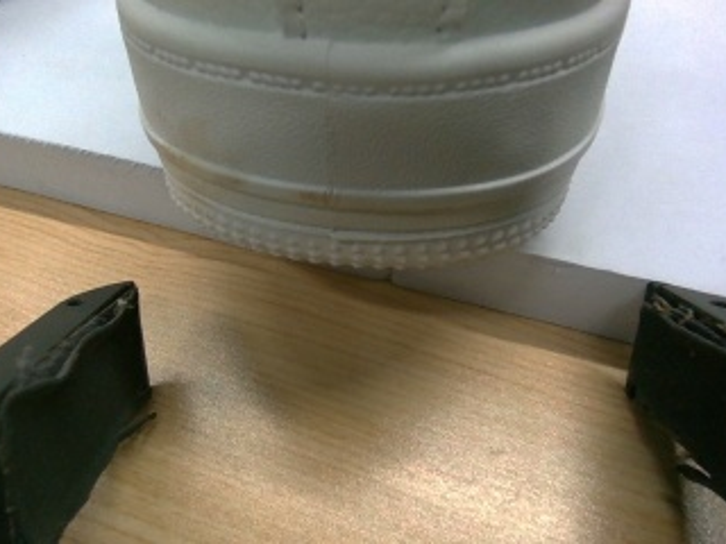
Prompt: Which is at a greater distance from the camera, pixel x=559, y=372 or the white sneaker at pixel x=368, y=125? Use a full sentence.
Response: Between pixel x=559, y=372 and the white sneaker at pixel x=368, y=125, the one lying at greater depth is pixel x=559, y=372.

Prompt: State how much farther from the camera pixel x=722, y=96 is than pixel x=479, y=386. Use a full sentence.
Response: The distance from the camera to pixel x=722, y=96 exceeds that to pixel x=479, y=386 by 37 millimetres.

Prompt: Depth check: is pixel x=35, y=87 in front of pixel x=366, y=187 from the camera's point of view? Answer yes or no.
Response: no

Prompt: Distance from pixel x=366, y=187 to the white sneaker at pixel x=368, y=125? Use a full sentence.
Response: Between the white sneaker at pixel x=368, y=125 and pixel x=366, y=187, the distance is 9 millimetres.

